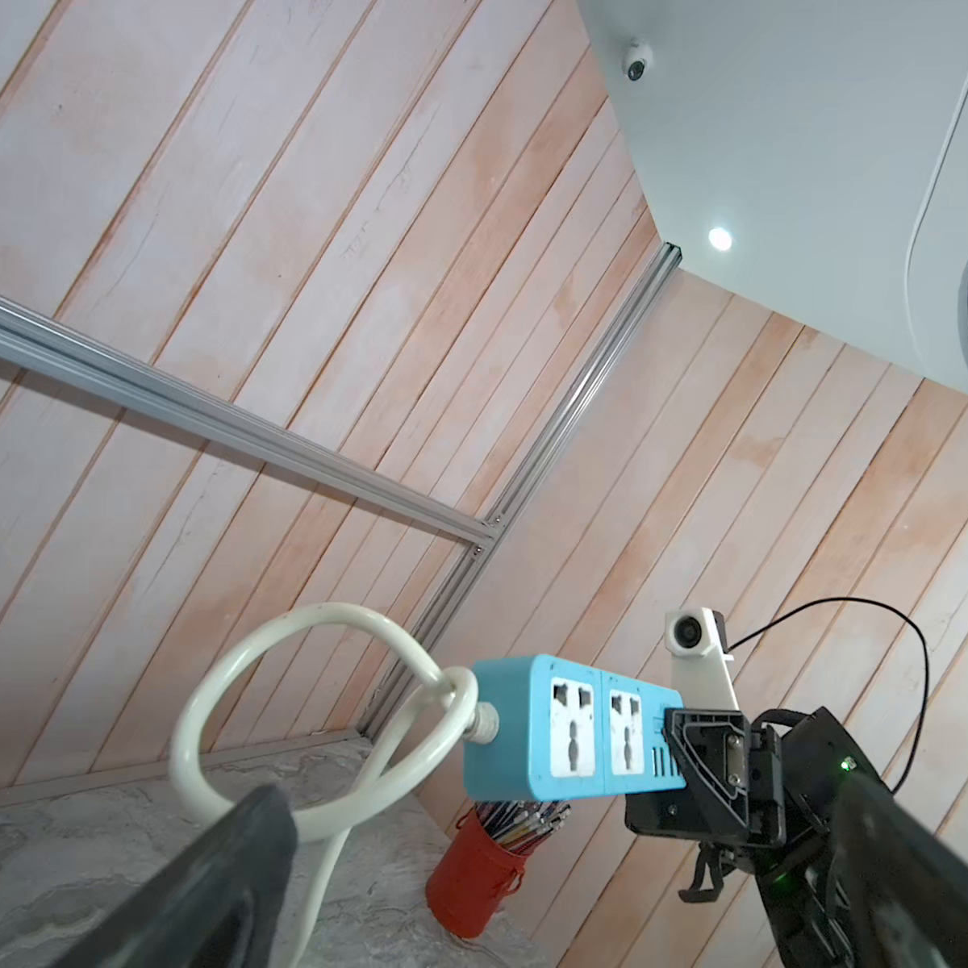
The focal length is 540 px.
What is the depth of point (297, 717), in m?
0.796
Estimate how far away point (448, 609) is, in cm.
93.1
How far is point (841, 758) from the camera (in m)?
0.380
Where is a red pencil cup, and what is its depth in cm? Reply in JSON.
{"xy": [474, 878], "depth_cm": 65.4}
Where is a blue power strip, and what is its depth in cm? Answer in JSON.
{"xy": [576, 744], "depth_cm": 20.9}
